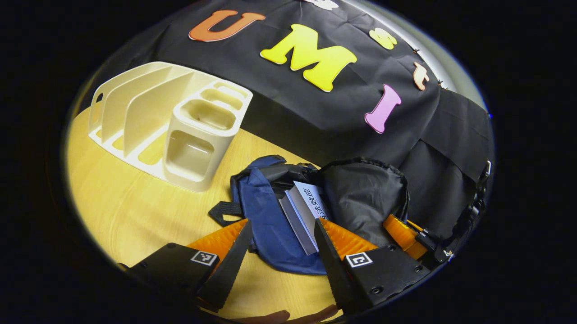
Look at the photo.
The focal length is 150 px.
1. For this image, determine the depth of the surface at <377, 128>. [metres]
Roughly 0.560 metres from the viewpoint.
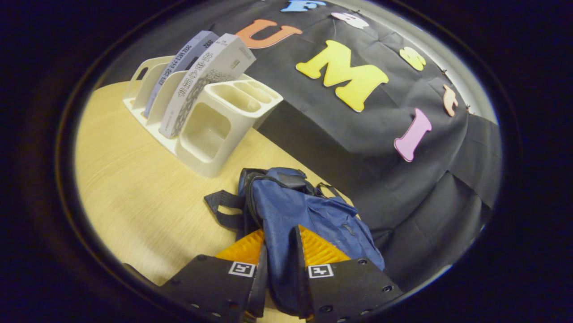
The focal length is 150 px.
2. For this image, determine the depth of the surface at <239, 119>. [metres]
Roughly 0.181 metres from the viewpoint.
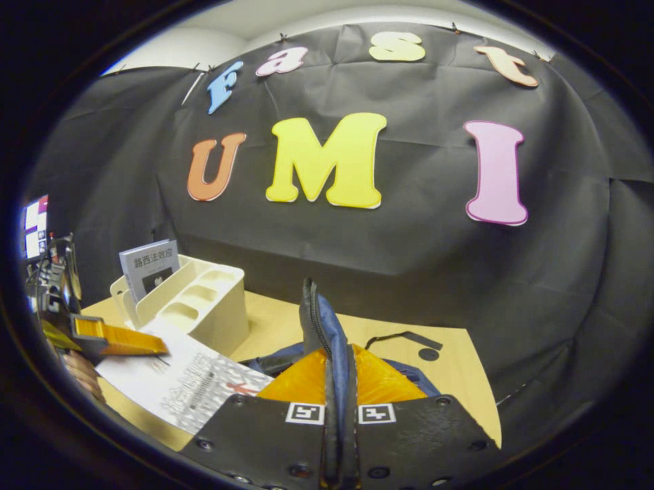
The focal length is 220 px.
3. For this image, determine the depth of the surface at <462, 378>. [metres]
Roughly 0.343 metres from the viewpoint.
